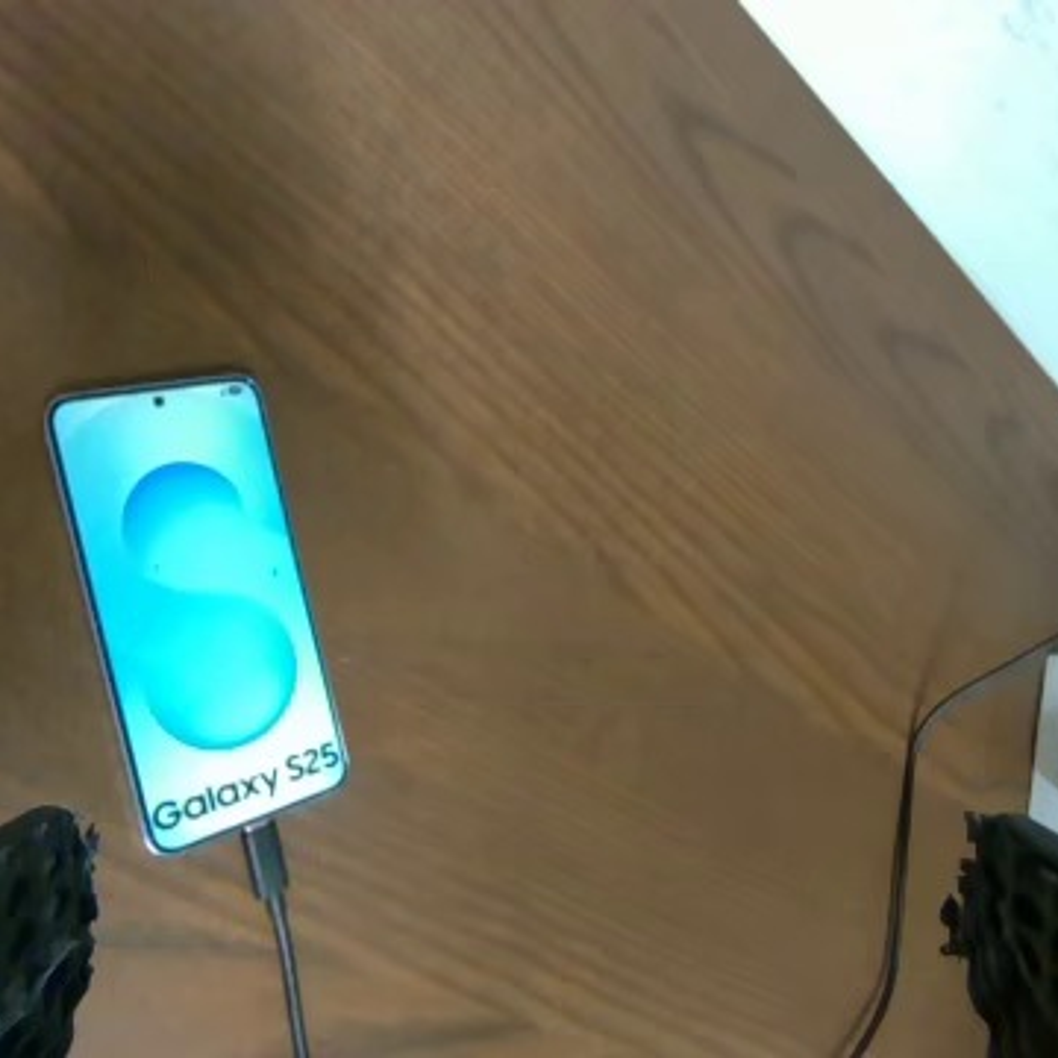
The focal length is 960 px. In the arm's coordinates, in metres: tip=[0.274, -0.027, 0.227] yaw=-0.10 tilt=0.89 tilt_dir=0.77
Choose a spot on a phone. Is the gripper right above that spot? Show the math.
Phone: pixel (224, 706)
Where the gripper would land: (15, 752)
Offset right in the picture ≈ 0.059 m
Offset up in the picture ≈ 0.014 m
Picture right, in the arm's axes = (cos(yaw), sin(yaw)) = (cos(-0.10), sin(-0.10)) = (0.995, -0.100)
Picture up, in the arm's axes = (-sin(yaw), cos(yaw)) = (0.100, 0.995)
Move = offset right * picture right + offset up * picture up = 0.059 * (0.995, -0.100) + 0.014 * (0.100, 0.995) = (0.060, 0.008) m
Goal = tip + move = (0.274, -0.027) + (0.060, 0.008) = (0.334, -0.019) m
Length of the move = sqrt(0.060^2 + 0.008^2) = 0.061 m
Lined up (within 0.02 m)? 0.061 >= 0.02, so no
